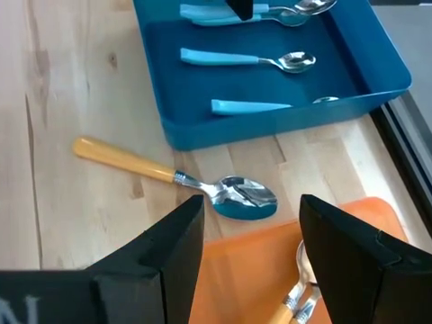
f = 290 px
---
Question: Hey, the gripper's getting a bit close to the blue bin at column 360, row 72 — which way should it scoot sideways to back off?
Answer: left

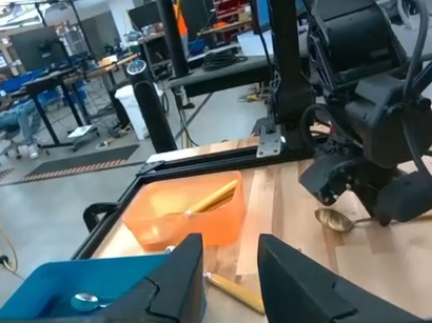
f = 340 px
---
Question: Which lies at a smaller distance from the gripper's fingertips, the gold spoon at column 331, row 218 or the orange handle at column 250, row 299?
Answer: the orange handle

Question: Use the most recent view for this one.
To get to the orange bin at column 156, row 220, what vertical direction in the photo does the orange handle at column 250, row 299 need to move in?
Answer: up

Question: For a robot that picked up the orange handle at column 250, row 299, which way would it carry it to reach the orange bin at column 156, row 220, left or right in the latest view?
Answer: left

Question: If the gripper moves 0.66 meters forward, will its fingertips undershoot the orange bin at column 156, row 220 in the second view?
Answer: no

